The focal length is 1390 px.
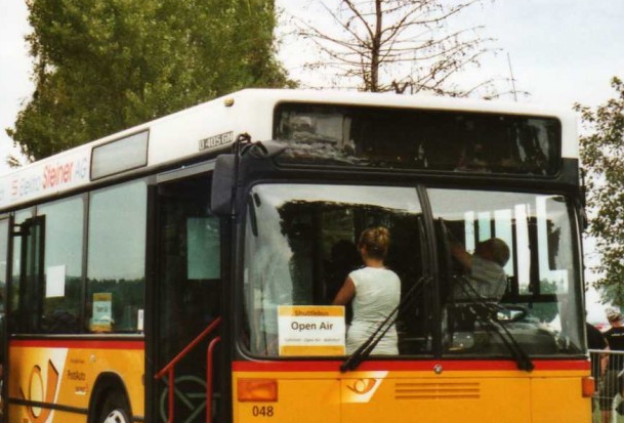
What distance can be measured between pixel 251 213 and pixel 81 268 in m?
3.41

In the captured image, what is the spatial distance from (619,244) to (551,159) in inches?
1209

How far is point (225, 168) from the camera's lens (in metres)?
8.84

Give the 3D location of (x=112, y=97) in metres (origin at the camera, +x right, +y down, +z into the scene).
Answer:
(-5.09, -2.90, 35.22)

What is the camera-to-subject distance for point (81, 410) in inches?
452

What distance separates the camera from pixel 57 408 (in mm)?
12146

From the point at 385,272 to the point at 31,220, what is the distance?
536 centimetres

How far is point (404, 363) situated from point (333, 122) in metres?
1.64

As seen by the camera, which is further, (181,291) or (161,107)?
(161,107)

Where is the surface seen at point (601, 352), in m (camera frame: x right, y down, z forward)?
(3.38, 1.65, 16.50)

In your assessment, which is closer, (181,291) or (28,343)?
(181,291)

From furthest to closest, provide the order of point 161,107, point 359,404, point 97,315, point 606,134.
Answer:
point 606,134, point 161,107, point 97,315, point 359,404

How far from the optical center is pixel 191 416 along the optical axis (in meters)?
10.3

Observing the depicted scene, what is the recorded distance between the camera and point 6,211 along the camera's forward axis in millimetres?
13993

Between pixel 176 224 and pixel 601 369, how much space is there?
782 centimetres

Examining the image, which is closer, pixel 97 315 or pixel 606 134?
pixel 97 315

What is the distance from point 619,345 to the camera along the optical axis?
18356mm

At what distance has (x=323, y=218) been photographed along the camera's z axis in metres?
9.01

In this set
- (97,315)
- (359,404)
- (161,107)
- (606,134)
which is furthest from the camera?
(606,134)

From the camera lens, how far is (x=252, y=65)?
3910cm

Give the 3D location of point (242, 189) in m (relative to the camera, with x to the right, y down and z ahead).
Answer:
(-0.45, -0.14, 8.91)

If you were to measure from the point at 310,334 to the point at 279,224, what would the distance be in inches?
28.5

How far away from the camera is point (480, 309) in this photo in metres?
9.25
